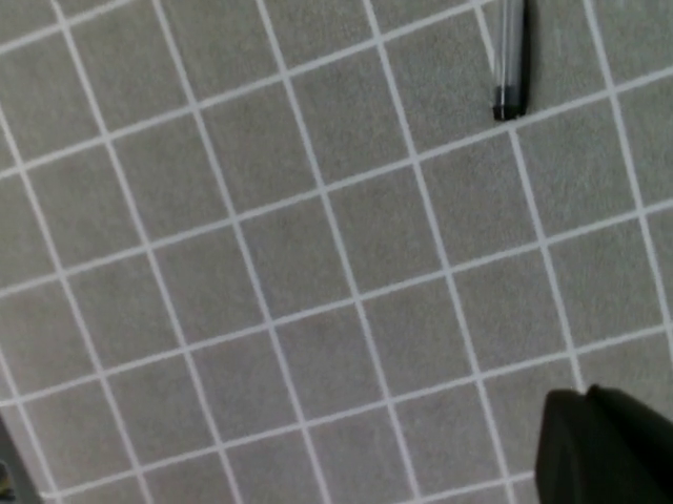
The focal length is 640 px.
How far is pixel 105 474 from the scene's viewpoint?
0.936 ft

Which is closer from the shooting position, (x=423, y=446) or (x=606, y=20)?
(x=606, y=20)

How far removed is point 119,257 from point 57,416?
0.078 meters

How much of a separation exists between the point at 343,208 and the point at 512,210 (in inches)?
2.63

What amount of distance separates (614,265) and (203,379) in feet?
0.574

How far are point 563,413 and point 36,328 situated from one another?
0.235m

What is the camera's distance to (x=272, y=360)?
0.270m

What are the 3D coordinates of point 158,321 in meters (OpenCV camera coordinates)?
(-0.074, 0.024, 0.270)

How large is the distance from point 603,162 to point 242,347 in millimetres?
162

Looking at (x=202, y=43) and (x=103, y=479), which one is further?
(x=103, y=479)

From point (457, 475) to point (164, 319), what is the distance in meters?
0.142

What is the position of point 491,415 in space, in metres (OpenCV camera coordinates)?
(0.066, 0.063, 0.269)

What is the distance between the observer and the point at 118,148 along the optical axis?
0.256 m

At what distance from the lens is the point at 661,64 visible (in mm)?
240

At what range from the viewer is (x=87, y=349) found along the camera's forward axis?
27.4 centimetres

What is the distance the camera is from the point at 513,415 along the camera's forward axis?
268mm

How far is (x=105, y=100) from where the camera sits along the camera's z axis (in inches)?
9.97

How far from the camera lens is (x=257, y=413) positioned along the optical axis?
27.6 cm

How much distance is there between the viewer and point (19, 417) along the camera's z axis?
0.282 metres

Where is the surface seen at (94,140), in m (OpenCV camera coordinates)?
(-0.096, -0.050, 0.256)
